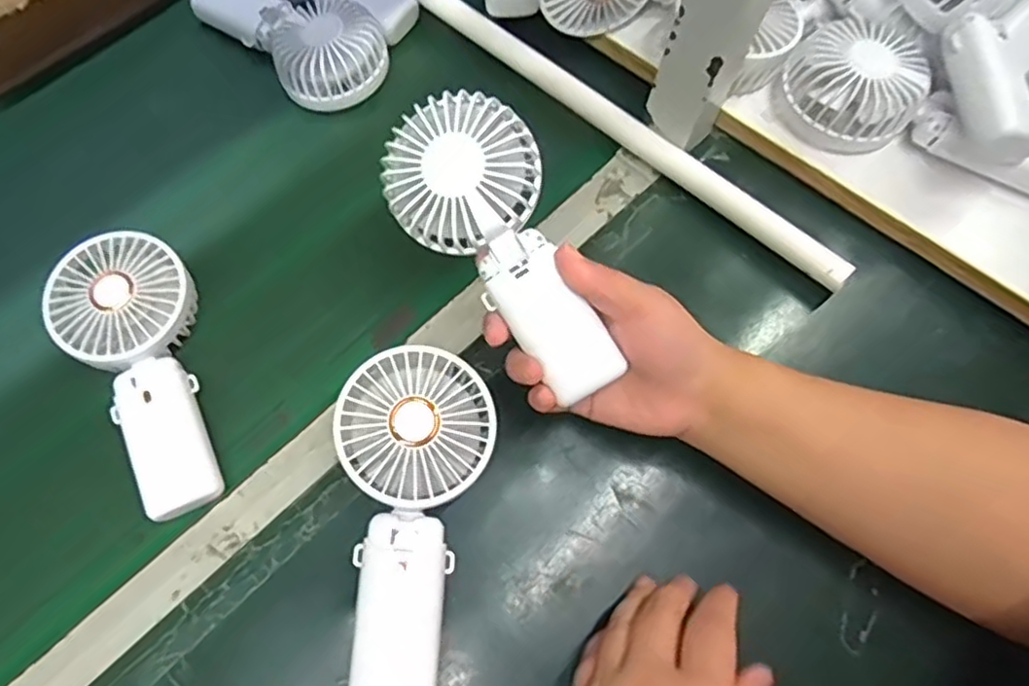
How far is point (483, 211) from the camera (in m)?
0.35
